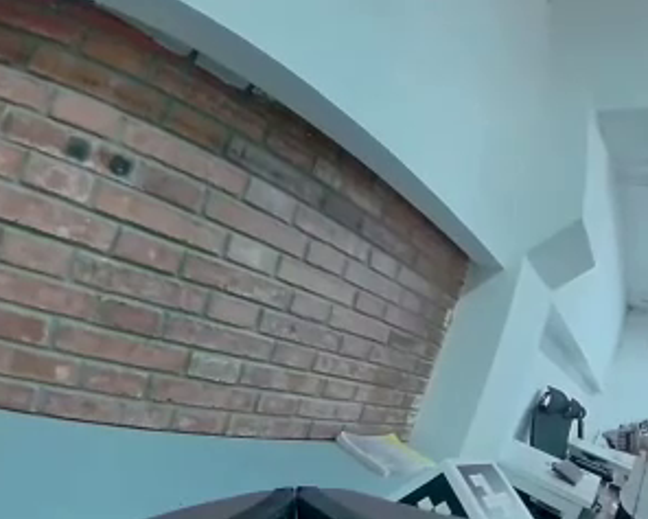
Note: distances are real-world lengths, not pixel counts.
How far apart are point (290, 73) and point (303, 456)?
755mm

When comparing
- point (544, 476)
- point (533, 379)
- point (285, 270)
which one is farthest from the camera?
point (533, 379)

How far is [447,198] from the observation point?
2.593 ft

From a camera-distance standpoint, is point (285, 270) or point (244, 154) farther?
point (285, 270)

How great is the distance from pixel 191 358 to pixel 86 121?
448mm

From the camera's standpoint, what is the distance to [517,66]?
3.387 feet

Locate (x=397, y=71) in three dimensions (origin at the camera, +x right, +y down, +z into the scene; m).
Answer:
(0.153, -0.389, 0.659)

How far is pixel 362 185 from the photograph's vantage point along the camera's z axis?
0.808m

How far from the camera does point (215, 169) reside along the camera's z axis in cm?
58.5

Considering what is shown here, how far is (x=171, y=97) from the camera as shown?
0.526 metres

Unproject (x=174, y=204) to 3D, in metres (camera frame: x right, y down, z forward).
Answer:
(-0.255, -0.101, 0.541)

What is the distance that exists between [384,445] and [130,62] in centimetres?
105.8

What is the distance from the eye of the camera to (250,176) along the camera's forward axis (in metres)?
0.629

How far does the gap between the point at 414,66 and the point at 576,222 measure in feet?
2.234

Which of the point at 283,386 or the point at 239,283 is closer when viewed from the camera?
the point at 239,283

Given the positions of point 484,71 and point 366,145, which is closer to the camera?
point 366,145

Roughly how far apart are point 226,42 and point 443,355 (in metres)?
1.046

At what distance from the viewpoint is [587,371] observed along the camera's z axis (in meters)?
2.521

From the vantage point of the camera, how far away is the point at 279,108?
65.8 centimetres

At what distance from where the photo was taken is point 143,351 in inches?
20.03

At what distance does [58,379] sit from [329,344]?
22.75 inches

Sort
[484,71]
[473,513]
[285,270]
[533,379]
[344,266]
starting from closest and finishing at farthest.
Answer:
[473,513], [285,270], [344,266], [484,71], [533,379]

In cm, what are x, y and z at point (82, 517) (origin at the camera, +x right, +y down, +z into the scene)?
(-28.0, 29.0, 24.7)
